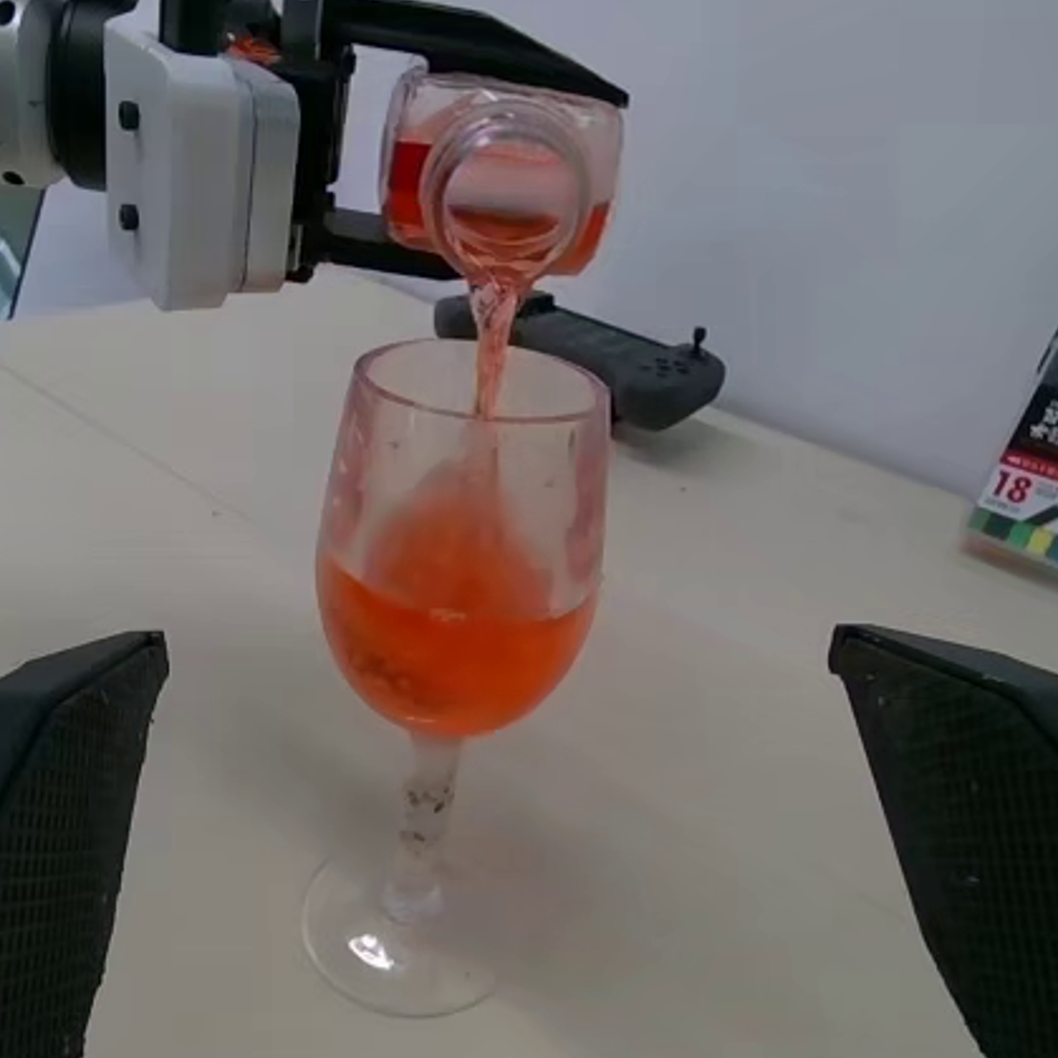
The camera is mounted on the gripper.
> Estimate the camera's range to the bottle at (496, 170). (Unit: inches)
Approximately 8.7 in.
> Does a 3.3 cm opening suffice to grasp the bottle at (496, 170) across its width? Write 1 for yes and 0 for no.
0
